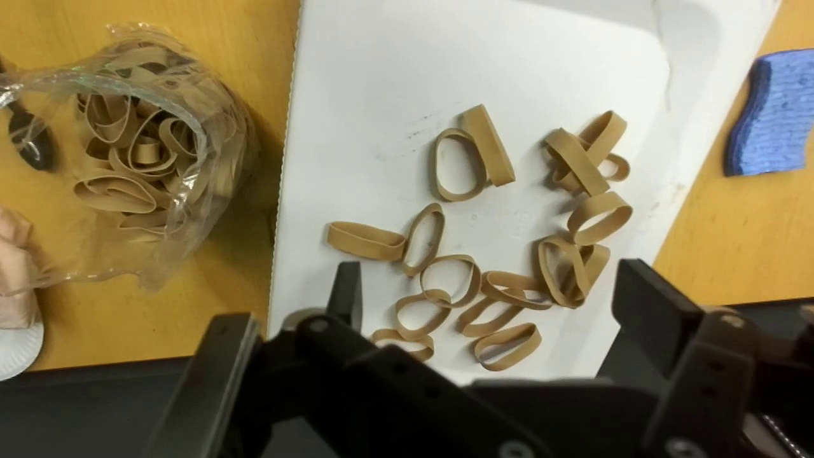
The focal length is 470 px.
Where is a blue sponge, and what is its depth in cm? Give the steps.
Location: (770, 131)
Opposite edges: (762, 172), (787, 50)
Size in pixels = sqrt((787 - 762)**2 + (172 - 50)**2) = 125 px
Physical size ~ 10.8 cm
Distance from the camera = focal length * physical size / size in pixels = 470 * 10.8 / 125 = 40.6 cm
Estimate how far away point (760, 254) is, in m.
0.510
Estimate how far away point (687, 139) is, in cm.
30.0
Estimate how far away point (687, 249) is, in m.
0.509
